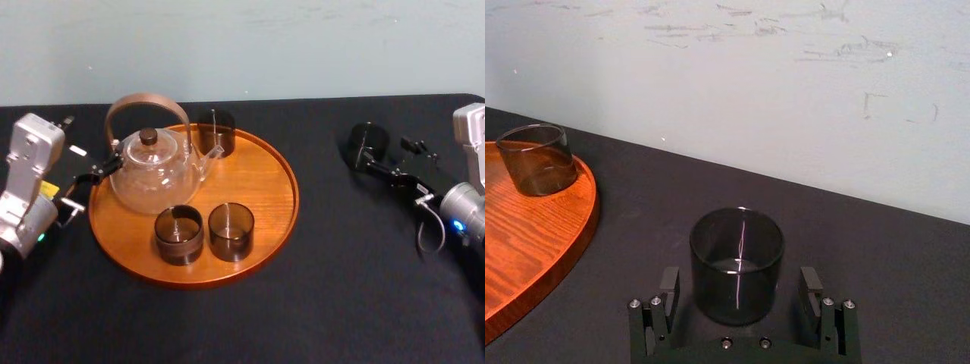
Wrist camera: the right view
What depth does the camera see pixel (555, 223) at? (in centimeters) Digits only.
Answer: 29.8
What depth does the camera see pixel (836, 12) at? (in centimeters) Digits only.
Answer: 28.4
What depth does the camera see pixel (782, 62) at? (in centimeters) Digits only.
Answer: 32.6
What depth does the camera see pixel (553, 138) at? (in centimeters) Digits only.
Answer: 34.6
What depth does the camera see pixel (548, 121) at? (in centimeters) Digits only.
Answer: 53.5
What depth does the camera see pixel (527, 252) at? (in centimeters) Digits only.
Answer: 26.5
